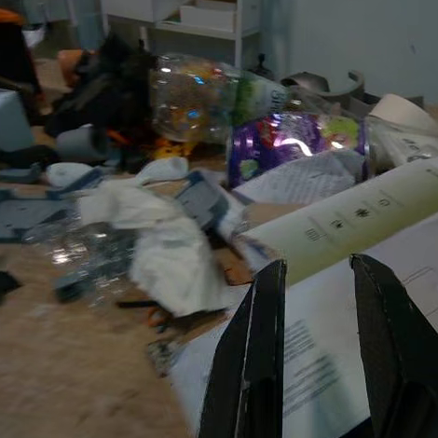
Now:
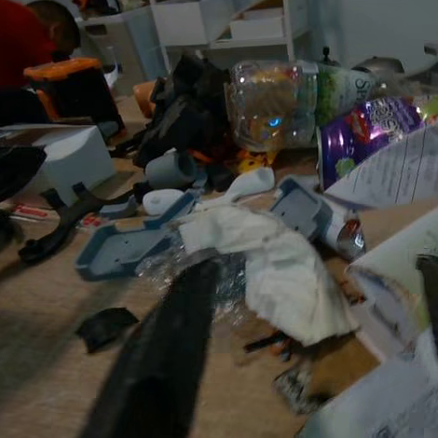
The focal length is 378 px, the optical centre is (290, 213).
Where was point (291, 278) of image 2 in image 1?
[176, 257]
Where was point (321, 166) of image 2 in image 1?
[228, 163]
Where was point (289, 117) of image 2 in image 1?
[208, 113]
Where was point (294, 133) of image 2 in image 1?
[212, 129]
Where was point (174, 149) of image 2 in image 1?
[91, 125]
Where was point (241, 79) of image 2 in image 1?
[167, 69]
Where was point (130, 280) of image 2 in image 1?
[19, 246]
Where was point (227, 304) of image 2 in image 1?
[113, 275]
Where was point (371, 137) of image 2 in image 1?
[276, 144]
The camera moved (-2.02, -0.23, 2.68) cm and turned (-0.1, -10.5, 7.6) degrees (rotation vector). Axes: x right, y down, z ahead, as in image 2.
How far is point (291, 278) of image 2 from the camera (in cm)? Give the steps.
Match in image 1: (176, 257)
Lens distortion: small
With the camera's turn undone = (176, 257) rotated by (0.1, 10.5, -7.6) degrees = (255, 264)
Shift in x = 255 - 291 = -36 px
Pixels from centre = 255 - 290 = -35 px
Depth = (focal length * move right - pixels from centre * move ahead) / shift = (378 * (-2.02) - (-35) * 2.68) / (-36) = (-763.56 - (-93.8)) / (-36) = -669.76 / (-36) = 18.6 cm
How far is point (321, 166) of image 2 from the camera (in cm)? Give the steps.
Match in image 1: (228, 163)
Lens distortion: small
With the camera's turn undone = (228, 163) rotated by (0.1, 10.5, -7.6) degrees = (292, 167)
Shift in x = 292 - 321 = -29 px
Pixels from centre = 292 - 290 = 2 px
Depth = (focal length * move right - pixels from centre * move ahead) / shift = (378 * (-2.02) - 2 * 2.68) / (-29) = (-763.56 - 5.36) / (-29) = -768.92 / (-29) = 26.5 cm
